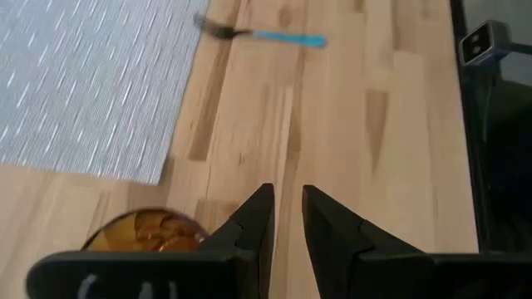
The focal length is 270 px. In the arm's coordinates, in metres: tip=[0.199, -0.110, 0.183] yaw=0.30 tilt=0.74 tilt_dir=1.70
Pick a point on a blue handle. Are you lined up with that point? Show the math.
Blue handle: pixel (311, 41)
Going straight down, the gripper lands at: (249, 237)
Error right in the image ≈ 0.077 m
Error up in the image ≈ 0.260 m
Image right, in the arm's axes = (cos(yaw), sin(yaw)) = (cos(0.30), sin(0.30)) = (0.955, 0.296)
Image up, in the arm's axes = (-sin(yaw), cos(yaw)) = (-0.296, 0.955)
Move = error right × image right + error up × image up = 0.077 × (0.955, 0.296) + 0.260 × (-0.296, 0.955) = (-0.003, 0.271) m
Target = tip + move = (0.199, -0.110) + (-0.003, 0.271) = (0.196, 0.161) m
Length of the move = √((-0.003)² + 0.271²) = 0.271 m
Lined up (within 0.02 m)? 0.271 ≥ 0.02, so no
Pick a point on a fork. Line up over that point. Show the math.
Fork: pixel (222, 31)
Going straight down, the gripper lands at: (249, 237)
Error right in the image ≈ -0.045 m
Error up in the image ≈ 0.259 m
Image right, in the arm's axes = (cos(yaw), sin(yaw)) = (cos(0.30), sin(0.30)) = (0.955, 0.296)
Image up, in the arm's axes = (-sin(yaw), cos(yaw)) = (-0.296, 0.955)
Move = error right × image right + error up × image up = -0.045 × (0.955, 0.296) + 0.259 × (-0.296, 0.955) = (-0.120, 0.234) m
Target = tip + move = (0.199, -0.110) + (-0.120, 0.234) = (0.079, 0.124) m
Length of the move = √((-0.120)² + 0.234²) = 0.263 m
Lined up to begin with (within 0.02 m)? 0.263 ≥ 0.02, so no
